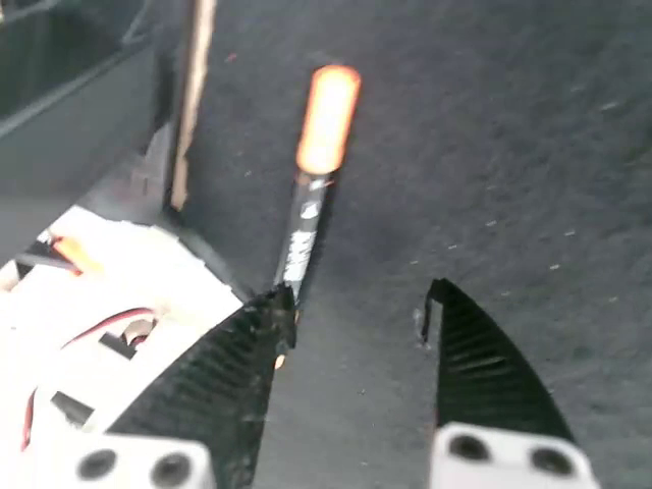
I need to know if the spot at [397, 473] is closer than 0.4 meters to the camera. (Y/N)
Y.
How much distance separates the camera from the orange cap at pixel [317, 164]?
Around 0.129 meters.
Which is the far one, the spot at [145, 416] or the spot at [128, 169]?
The spot at [128, 169].
Camera-to-spot at [377, 226] range?
Around 0.147 meters.
dist the orange cap at pixel [317, 164] to the spot at [145, 416]?
Around 0.076 meters.
What's the camera-distance offset of the spot at [141, 207] beyond the spot at [42, 144]?
Around 0.073 meters.
Estimate the camera's range to the spot at [272, 266].
Around 0.179 meters.
